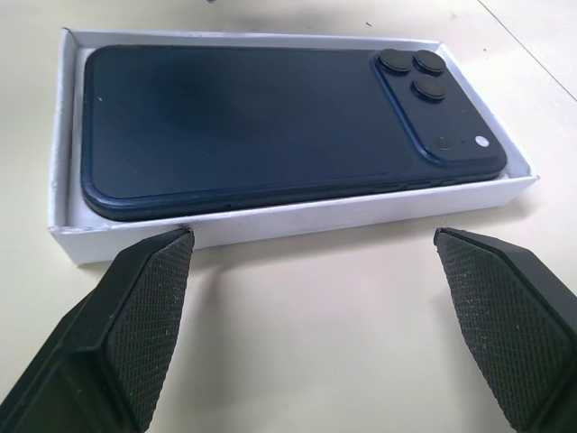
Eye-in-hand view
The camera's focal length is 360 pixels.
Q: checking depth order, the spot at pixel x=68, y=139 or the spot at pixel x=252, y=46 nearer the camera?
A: The spot at pixel x=68, y=139.
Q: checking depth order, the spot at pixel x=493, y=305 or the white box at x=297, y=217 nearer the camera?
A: The spot at pixel x=493, y=305.
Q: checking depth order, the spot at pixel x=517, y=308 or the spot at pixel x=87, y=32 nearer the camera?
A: The spot at pixel x=517, y=308.
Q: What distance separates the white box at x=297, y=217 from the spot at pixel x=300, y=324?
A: About 3.4 cm.
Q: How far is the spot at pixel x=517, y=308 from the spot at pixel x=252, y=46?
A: About 14.7 cm.
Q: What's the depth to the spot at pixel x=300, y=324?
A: About 11.5 cm.
